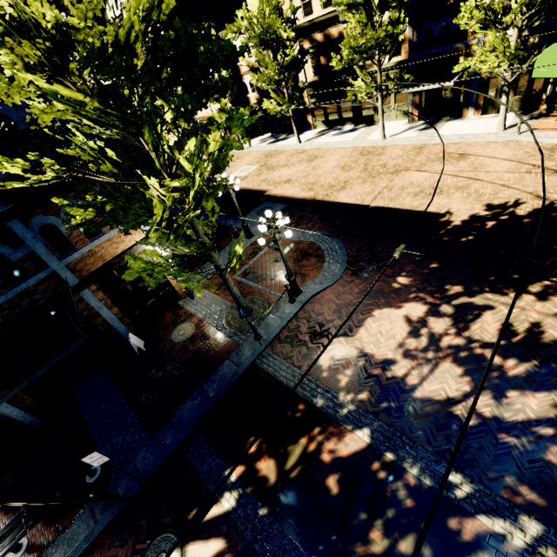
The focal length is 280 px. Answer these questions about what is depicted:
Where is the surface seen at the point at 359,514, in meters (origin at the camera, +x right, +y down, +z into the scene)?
(1.66, 4.87, 5.74)

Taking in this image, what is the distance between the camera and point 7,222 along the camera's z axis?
25.8ft

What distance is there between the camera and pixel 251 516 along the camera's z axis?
6.23 metres

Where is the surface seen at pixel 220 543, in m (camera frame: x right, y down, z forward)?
(-1.26, 5.75, 6.05)

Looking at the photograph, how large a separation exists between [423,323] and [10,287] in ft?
41.6

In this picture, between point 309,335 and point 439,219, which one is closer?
point 309,335

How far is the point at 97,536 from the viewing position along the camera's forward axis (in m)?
6.75

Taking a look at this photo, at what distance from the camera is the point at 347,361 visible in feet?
27.3

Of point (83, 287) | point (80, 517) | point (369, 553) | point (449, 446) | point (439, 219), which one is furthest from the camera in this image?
point (439, 219)

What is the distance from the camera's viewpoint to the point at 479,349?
7492mm

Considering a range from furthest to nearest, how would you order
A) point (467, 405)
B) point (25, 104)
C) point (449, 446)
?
point (25, 104), point (467, 405), point (449, 446)

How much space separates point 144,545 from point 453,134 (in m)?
23.7

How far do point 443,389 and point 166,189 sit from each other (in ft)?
27.0

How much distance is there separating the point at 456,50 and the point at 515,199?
1229 cm

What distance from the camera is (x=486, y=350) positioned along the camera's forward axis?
293 inches

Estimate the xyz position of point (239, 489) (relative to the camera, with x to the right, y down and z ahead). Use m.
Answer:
(-0.93, 5.07, 6.69)

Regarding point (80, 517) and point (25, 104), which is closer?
point (80, 517)

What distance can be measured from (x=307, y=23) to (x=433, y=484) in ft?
95.2

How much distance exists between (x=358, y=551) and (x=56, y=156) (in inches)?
491

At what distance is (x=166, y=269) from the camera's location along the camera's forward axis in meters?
8.19

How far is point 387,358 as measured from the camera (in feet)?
26.4

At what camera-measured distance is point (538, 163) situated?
42.8 ft

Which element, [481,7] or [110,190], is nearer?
[110,190]
